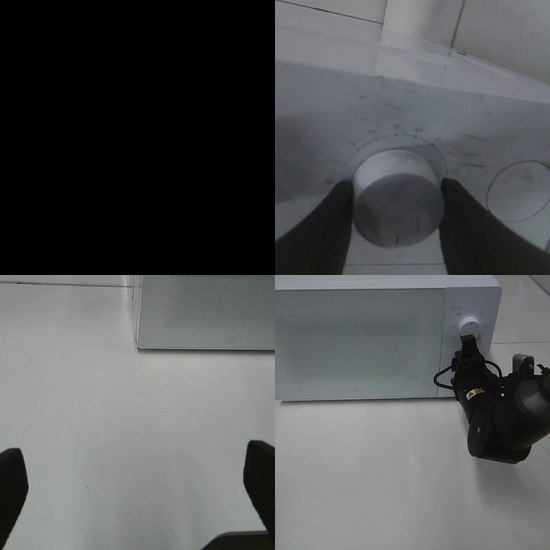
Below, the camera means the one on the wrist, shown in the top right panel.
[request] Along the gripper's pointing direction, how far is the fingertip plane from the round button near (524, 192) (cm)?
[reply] Approx. 1.7 cm.
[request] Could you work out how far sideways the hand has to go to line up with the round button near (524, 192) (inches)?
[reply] Right 2.5 in.
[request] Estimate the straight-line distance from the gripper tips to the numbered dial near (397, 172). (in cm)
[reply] Approx. 2.2 cm.
